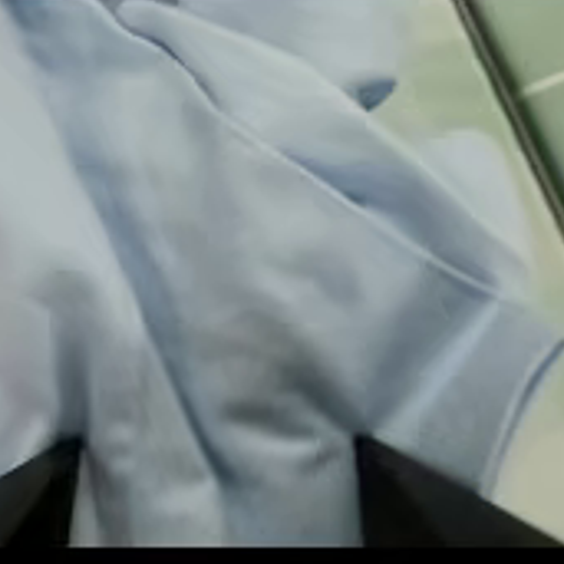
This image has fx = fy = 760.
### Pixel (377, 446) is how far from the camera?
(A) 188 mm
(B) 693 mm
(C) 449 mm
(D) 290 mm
(A) 188 mm

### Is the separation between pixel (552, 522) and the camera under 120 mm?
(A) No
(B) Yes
(A) No

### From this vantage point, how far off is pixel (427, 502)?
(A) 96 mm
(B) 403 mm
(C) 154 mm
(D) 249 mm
(C) 154 mm

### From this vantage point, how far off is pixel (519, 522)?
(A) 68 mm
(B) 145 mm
(B) 145 mm

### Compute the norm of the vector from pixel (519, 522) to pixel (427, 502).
18 mm

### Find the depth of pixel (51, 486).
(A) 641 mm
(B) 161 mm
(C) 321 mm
(B) 161 mm

